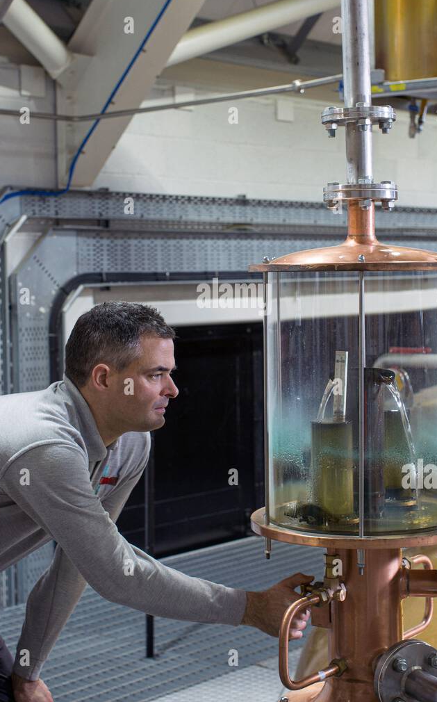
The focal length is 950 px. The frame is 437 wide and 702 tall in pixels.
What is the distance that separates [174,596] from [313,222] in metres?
3.86

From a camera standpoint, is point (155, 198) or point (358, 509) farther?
point (155, 198)

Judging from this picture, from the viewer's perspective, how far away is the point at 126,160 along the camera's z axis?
4539 millimetres

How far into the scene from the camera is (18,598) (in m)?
4.18

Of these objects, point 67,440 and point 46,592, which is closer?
point 67,440

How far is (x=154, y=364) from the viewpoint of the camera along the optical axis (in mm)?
1781

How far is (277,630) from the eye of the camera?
58.1 inches

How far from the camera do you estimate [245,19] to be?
400 cm

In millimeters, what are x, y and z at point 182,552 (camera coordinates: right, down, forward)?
(-187, 1048, 4974)

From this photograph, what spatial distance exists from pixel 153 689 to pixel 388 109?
104 inches

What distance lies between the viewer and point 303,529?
1366mm

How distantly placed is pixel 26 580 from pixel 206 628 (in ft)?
2.68

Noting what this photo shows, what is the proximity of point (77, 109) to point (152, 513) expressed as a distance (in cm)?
178

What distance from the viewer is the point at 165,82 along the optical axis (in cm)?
462

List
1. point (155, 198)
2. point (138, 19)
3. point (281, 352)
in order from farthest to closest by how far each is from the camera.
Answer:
point (155, 198)
point (138, 19)
point (281, 352)

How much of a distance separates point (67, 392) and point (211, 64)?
10.9 ft

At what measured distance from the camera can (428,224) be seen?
234 inches

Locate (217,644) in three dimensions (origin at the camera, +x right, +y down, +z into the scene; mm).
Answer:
(-5, 1203, 3933)

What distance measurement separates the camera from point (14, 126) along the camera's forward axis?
4092 millimetres

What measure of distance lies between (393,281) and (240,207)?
359 cm

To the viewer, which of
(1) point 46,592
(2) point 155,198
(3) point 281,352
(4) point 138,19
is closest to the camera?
(3) point 281,352

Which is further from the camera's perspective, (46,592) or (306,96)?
(306,96)

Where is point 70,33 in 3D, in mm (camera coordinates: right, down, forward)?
(-639, -1369, 4090)
